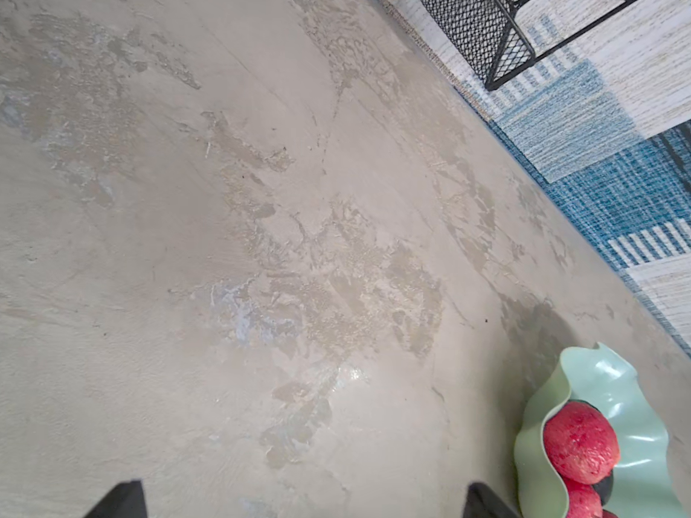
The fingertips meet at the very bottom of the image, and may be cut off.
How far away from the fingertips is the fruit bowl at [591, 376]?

43.1 cm

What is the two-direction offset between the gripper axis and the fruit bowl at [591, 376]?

29.6 cm right / 18.0 cm down

